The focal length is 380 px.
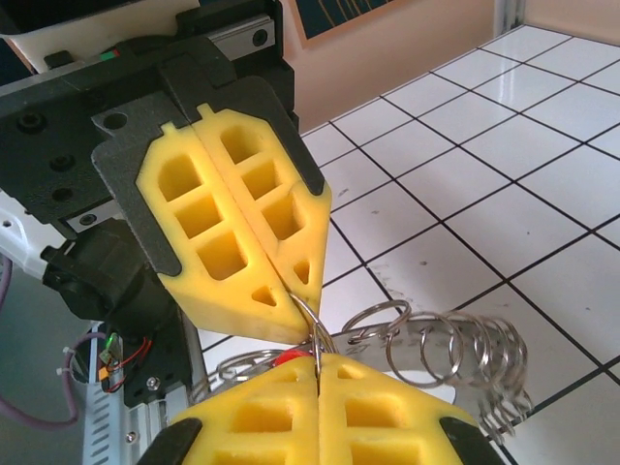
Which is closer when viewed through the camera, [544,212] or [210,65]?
[210,65]

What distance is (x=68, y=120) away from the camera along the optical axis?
104mm

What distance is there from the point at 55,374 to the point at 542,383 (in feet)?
1.65

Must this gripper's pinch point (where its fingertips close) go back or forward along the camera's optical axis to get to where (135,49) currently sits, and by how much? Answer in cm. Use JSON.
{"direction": "forward", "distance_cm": 2.0}

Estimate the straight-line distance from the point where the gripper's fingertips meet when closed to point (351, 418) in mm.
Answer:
24

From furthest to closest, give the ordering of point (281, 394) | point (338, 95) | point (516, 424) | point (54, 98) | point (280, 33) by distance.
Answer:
point (338, 95)
point (516, 424)
point (280, 33)
point (54, 98)
point (281, 394)

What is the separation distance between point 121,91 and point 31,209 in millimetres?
47

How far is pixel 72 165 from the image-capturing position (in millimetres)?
114

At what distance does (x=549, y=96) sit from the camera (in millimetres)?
527

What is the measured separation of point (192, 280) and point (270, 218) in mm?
26

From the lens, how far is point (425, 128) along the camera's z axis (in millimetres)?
558

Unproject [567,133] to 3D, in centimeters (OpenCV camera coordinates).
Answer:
(31.8, -12.8, 46.9)

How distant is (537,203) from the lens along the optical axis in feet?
1.34

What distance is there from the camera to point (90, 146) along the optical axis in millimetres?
114

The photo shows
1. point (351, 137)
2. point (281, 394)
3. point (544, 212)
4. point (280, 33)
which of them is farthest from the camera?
point (351, 137)

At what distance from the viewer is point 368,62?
684mm

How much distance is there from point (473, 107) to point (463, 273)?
0.30 metres

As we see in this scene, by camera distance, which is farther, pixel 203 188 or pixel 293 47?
pixel 293 47

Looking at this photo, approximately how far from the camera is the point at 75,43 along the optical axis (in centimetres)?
10.8

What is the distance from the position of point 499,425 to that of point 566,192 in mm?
264

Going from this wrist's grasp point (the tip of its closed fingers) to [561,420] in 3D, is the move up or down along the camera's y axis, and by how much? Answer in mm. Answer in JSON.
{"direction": "down", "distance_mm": 99}

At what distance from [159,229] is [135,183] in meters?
0.01

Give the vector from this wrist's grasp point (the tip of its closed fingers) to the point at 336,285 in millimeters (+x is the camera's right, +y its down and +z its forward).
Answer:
(27, 18, 322)

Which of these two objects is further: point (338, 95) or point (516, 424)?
point (338, 95)

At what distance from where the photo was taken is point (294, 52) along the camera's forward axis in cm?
63.2

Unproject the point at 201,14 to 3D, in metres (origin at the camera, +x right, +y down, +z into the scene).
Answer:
(-0.034, -0.071, 0.120)

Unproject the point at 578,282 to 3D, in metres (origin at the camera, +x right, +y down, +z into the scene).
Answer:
(0.240, 0.041, 0.338)
